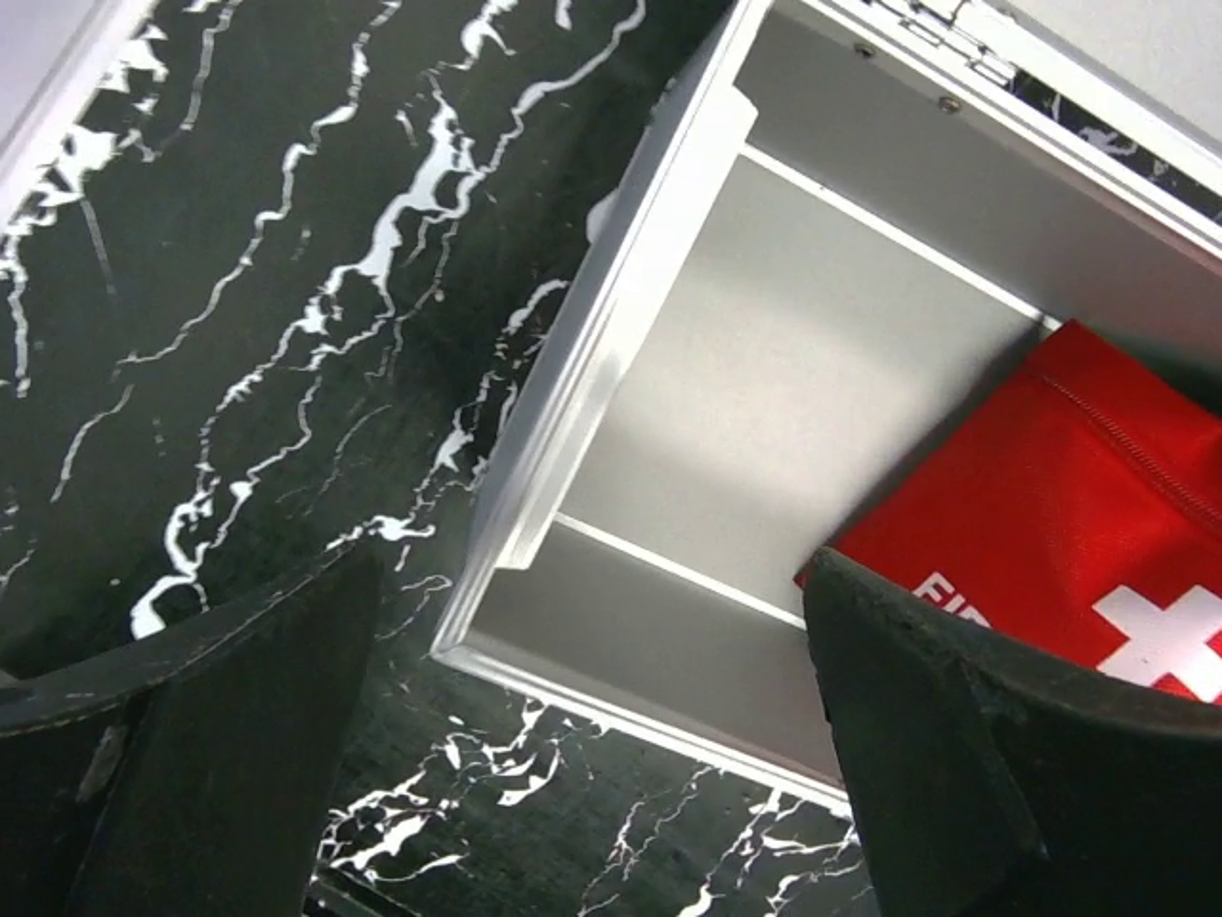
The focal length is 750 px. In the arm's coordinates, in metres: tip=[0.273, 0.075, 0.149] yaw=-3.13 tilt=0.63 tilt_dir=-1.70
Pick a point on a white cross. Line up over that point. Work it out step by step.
White cross: pixel (1169, 640)
Spot straight below the gripper: (560, 427)
Error right in the picture ≈ 0.161 m
Error up in the picture ≈ -0.042 m
Picture right, in the arm's axes = (cos(yaw), sin(yaw)) = (cos(-3.13), sin(-3.13)) = (-1.000, -0.012)
Picture up, in the arm's axes = (-sin(yaw), cos(yaw)) = (0.012, -1.000)
Move = error right · picture right + error up · picture up = 0.161 · (-1.000, -0.012) + (-0.042) · (0.012, -1.000) = (-0.162, 0.040) m
New position = tip + move = (0.273, 0.075) + (-0.162, 0.040) = (0.111, 0.115) m
Length of the move = √((-0.162)² + 0.040²) = 0.167 m
Already lined up (within 0.02 m)? 0.167 ≥ 0.02, so no
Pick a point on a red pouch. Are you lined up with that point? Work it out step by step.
Red pouch: pixel (1058, 524)
Spot straight below the gripper: (560, 427)
Error right in the picture ≈ 0.150 m
Error up in the picture ≈ -0.020 m
Picture right, in the arm's axes = (cos(yaw), sin(yaw)) = (cos(-3.13), sin(-3.13)) = (-1.000, -0.012)
Picture up, in the arm's axes = (-sin(yaw), cos(yaw)) = (0.012, -1.000)
Move = error right · picture right + error up · picture up = 0.150 · (-1.000, -0.012) + (-0.020) · (0.012, -1.000) = (-0.150, 0.018) m
New position = tip + move = (0.273, 0.075) + (-0.150, 0.018) = (0.123, 0.093) m
Length of the move = √((-0.150)² + 0.018²) = 0.151 m
Lined up (within 0.02 m)? 0.151 ≥ 0.02, so no
